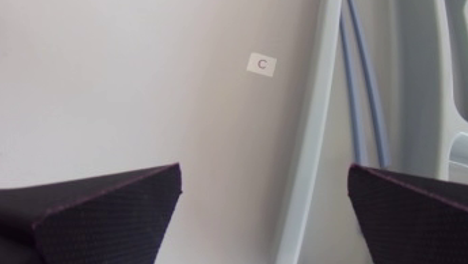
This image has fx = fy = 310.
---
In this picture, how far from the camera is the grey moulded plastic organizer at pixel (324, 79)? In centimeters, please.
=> roughly 15.4 centimeters
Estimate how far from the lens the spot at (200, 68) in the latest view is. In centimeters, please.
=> roughly 20.1 centimeters
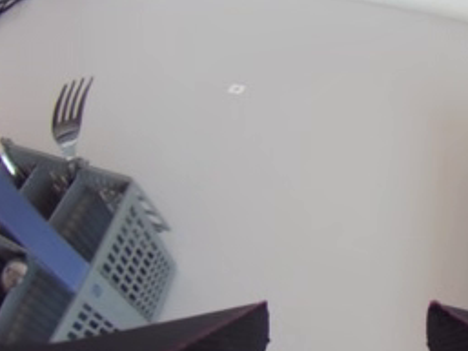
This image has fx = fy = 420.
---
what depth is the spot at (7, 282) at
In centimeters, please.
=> roughly 25.1 centimeters
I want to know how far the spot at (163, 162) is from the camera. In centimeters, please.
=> roughly 44.4 centimeters
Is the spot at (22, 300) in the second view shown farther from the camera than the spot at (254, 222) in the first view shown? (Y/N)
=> Y
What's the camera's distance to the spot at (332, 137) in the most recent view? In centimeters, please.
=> roughly 42.6 centimeters
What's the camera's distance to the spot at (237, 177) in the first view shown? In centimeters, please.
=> roughly 18.2 centimeters
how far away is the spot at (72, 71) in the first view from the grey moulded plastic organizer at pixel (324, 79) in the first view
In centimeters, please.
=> roughly 16.7 centimeters
